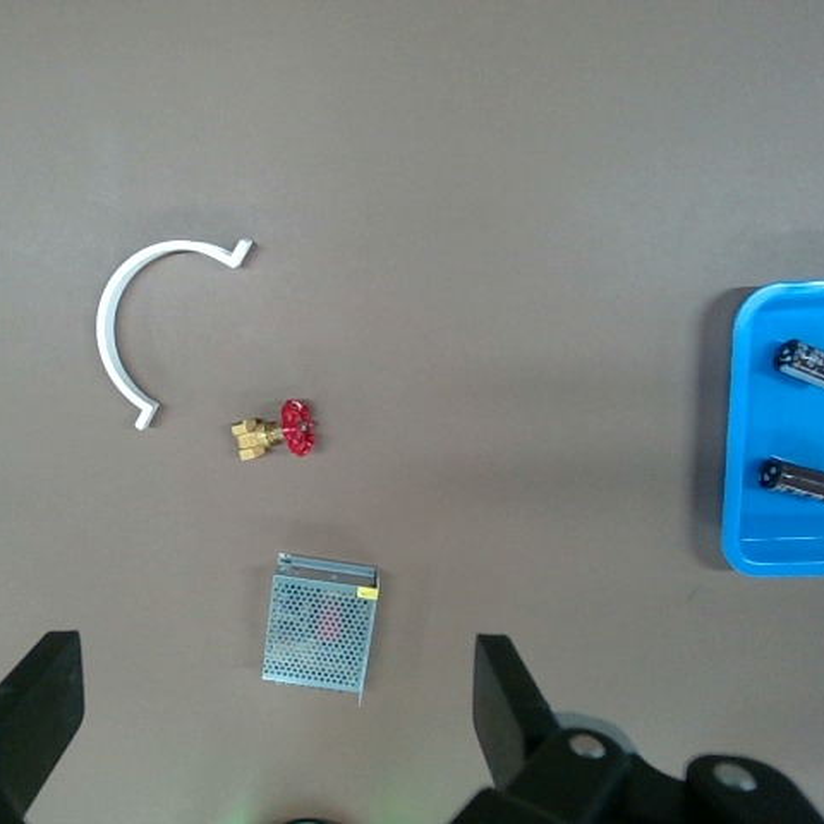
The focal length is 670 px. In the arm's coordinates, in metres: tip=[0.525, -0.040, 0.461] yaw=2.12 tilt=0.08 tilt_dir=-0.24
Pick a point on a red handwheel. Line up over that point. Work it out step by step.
Red handwheel: at (297, 419)
Going straight down, the gripper lands at: (336, 414)
Gap right in the picture: about -0.033 m
Gap up in the picture: about 0.001 m
Picture right, in the arm's axes = (cos(yaw), sin(yaw)) = (cos(2.12), sin(2.12)) = (-0.522, 0.853)
Picture up, in the arm's axes = (-sin(yaw), cos(yaw)) = (-0.853, -0.522)
Move = gap right * picture right + gap up * picture up = -0.033 * (-0.522, 0.853) + 0.001 * (-0.853, -0.522) = (0.016, -0.029) m
New position = tip + move = (0.525, -0.040) + (0.016, -0.029) = (0.541, -0.069) m
Distance to move = sqrt(0.016^2 + (-0.029)^2) = 0.033 m
Lined up before moving (within 0.02 m)? 0.033 >= 0.02, so no
